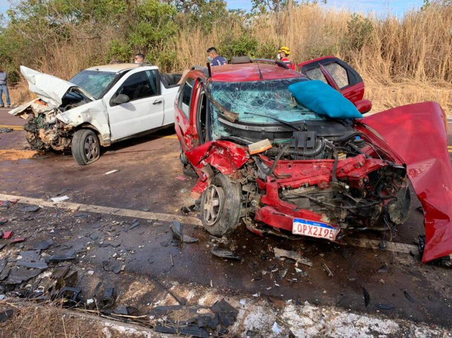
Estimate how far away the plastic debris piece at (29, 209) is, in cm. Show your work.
Opposite edges: (19, 208), (42, 207)
True span ≈ 32.7 cm
Apparent span = √((42 − 19)² + (208 − 207)²) = 23 px
Focal length ≈ 360 px
Depth = focal length × true span ÷ apparent span = 360 × 32.7 ÷ 23 = 511.8 cm
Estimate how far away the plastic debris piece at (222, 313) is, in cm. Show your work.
Opposite edges: (212, 304), (234, 322)
True span ≈ 23.6 cm
Apparent span = √((234 − 212)² + (322 − 304)²) = 28 px
Depth = focal length × true span ÷ apparent span = 360 × 23.6 ÷ 28 = 303.4 cm
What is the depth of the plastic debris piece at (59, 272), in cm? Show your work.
Opposite edges: (51, 275), (69, 269)
True span ≈ 19.6 cm
Apparent span = √((69 − 51)² + (275 − 269)²) = 19 px
Depth = focal length × true span ÷ apparent span = 360 × 19.6 ÷ 19 = 371.4 cm
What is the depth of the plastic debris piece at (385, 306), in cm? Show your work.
Opposite edges: (376, 305), (394, 308)
True span ≈ 15.8 cm
Apparent span = √((394 − 376)² + (308 − 305)²) = 18 px
Depth = focal length × true span ÷ apparent span = 360 × 15.8 ÷ 18 = 316.0 cm
